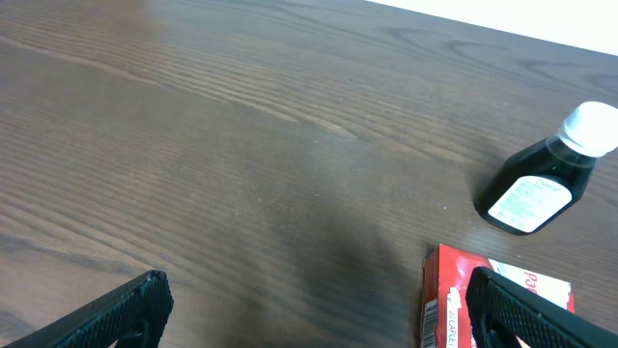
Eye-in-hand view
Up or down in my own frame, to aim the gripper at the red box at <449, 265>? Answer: down
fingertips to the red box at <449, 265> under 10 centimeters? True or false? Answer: false
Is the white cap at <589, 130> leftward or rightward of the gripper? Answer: right
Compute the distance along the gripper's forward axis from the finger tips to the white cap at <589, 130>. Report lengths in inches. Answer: approximately 4.3 inches
